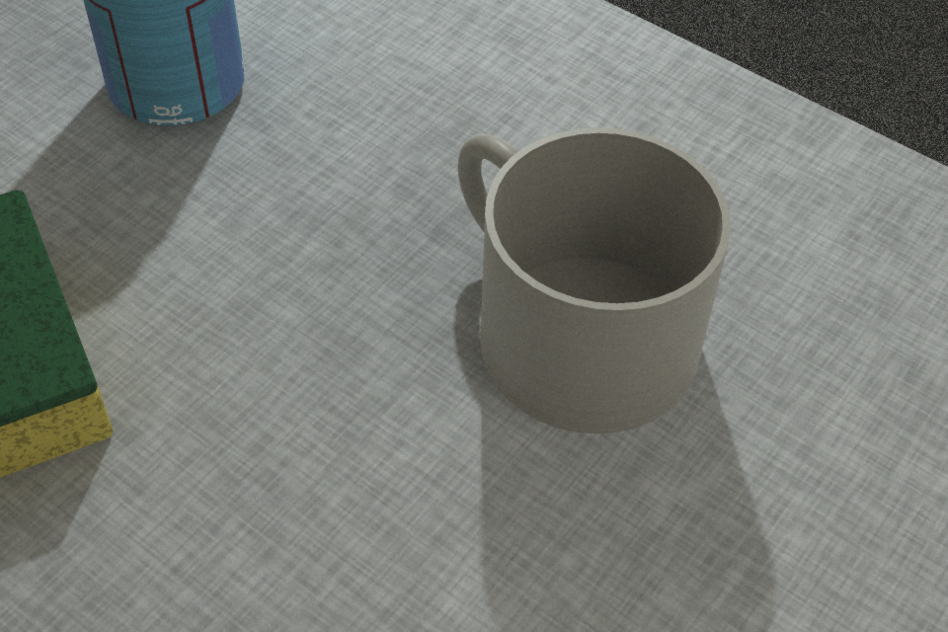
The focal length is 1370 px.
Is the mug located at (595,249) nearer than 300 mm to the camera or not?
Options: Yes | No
No
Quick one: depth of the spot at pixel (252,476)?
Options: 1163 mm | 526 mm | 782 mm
526 mm
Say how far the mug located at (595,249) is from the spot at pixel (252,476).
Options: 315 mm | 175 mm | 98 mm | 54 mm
175 mm
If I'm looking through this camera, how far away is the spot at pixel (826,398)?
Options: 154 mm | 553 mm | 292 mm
553 mm
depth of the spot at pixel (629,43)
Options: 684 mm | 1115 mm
684 mm
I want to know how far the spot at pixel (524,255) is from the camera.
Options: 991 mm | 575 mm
575 mm
